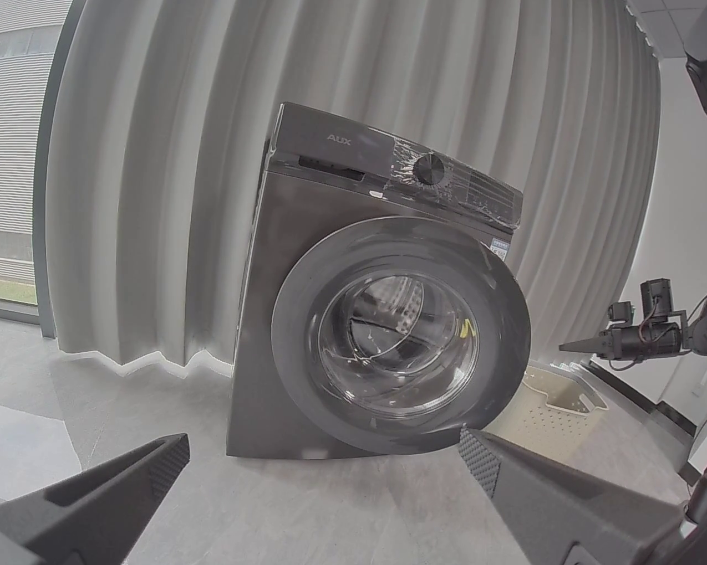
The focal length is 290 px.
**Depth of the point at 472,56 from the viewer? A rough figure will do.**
Estimated at 87 cm.

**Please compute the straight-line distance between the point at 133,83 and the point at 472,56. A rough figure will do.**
Around 113 cm.

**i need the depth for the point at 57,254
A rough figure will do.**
The point at 57,254 sits about 62 cm away.

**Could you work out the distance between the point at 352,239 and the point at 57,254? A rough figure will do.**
About 92 cm, straight-line.

